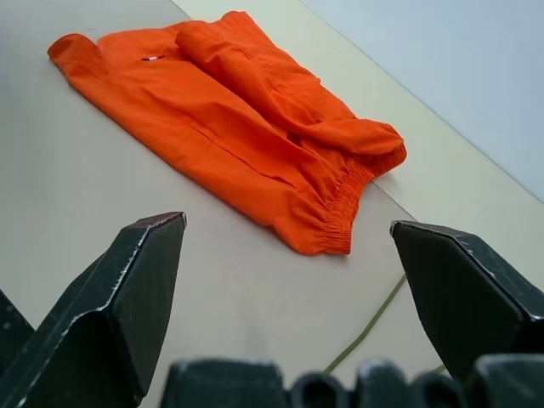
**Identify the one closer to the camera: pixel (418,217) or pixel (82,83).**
Pixel (82,83).

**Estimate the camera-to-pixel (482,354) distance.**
6.5 centimetres.

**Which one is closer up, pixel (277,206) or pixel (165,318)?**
Pixel (165,318).

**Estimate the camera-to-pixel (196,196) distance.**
32.3 centimetres.

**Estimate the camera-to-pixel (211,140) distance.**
34.2 centimetres.

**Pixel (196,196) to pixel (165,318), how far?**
24.7 centimetres.

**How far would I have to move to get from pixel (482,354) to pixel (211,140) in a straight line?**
30.9 centimetres.

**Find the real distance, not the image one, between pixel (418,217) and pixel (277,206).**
19.5 centimetres.

